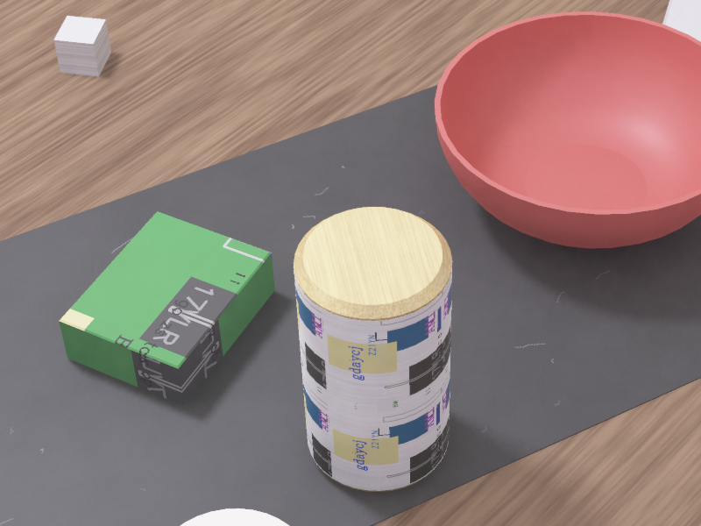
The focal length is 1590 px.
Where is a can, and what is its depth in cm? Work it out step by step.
Position in the image: (375, 346)
Opposite edges: (300, 349), (449, 349)
Size in the image = 449 - 300 = 149 px
Real size ≈ 6.4 cm
Depth = focal length × real size / size in the image = 1590 × 6.4 / 149 = 68.3 cm
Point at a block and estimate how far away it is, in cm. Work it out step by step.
Position in the image: (82, 46)
Opposite edges: (79, 74), (85, 18)
Size in the image = √((85 - 79)² + (74 - 18)²) = 56 px
Real size ≈ 3.3 cm
Depth = focal length × real size / size in the image = 1590 × 3.3 / 56 = 93.7 cm
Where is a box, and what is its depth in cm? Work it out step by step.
Position in the image: (168, 307)
Opposite edges: (112, 376), (222, 235)
Size in the image = √((222 - 112)² + (376 - 235)²) = 179 px
Real size ≈ 9.1 cm
Depth = focal length × real size / size in the image = 1590 × 9.1 / 179 = 80.8 cm
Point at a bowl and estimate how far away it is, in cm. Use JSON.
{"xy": [577, 127], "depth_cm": 89.0}
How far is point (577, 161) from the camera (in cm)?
87.3
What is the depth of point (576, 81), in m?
0.892
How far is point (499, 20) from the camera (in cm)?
97.5
